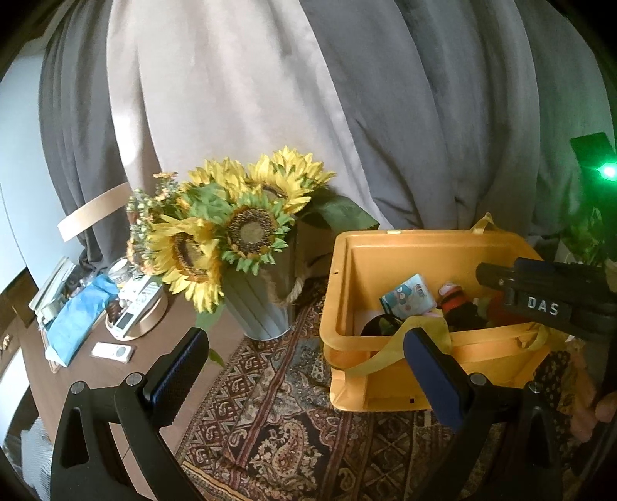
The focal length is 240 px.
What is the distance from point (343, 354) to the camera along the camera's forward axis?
0.566 ft

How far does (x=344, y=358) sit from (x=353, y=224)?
0.202 metres

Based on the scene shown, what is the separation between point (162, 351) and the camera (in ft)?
1.178

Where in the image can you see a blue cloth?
[79,320]

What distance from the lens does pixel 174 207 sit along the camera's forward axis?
0.679ft

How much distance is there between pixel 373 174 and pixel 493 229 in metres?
0.234

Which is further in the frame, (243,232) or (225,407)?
(225,407)

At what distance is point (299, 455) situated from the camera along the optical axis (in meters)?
0.201

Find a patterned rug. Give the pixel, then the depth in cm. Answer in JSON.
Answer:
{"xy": [293, 416], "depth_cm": 24.6}

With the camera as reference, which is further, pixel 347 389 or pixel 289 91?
pixel 289 91

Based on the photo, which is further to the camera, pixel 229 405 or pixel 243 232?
pixel 229 405

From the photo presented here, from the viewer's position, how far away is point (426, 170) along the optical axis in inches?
11.78

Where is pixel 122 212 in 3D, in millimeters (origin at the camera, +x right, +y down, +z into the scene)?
(-521, -140, 518)

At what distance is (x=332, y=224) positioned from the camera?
1.022 ft

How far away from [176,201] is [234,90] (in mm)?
241

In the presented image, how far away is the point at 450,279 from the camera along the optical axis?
0.306 metres

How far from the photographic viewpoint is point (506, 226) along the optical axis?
284mm

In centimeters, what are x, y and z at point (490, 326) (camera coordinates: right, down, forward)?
(23.5, 8.3, 22.6)

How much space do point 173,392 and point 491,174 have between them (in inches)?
17.29
